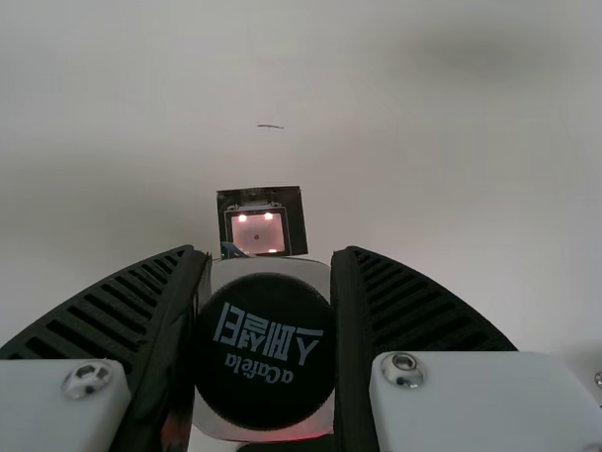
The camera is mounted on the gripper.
Estimate the camera's range to the coffee bottle at (263, 351). Measure in inches. Tell me briefly.
=> Roughly 3.9 in from the viewpoint.
How far away from the viewer does the point at (133, 245) sit? Measure in inches. Tell me briefly.
=> Its depth is about 12.0 in.
I wonder if the point at (55, 427) is further away from the camera than the point at (171, 61). Return a boolean.
=> False
Which is farther away in this picture, the point at (361, 131) or the point at (442, 400)? Tell me briefly.
=> The point at (361, 131) is more distant.
